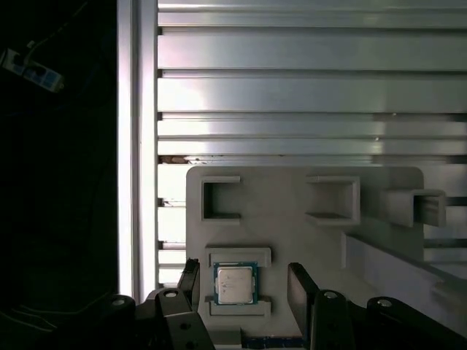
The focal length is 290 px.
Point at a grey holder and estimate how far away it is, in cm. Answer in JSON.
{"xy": [404, 207], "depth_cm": 23.0}
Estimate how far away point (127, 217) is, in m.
0.267
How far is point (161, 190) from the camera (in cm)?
26.9
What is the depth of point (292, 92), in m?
0.268
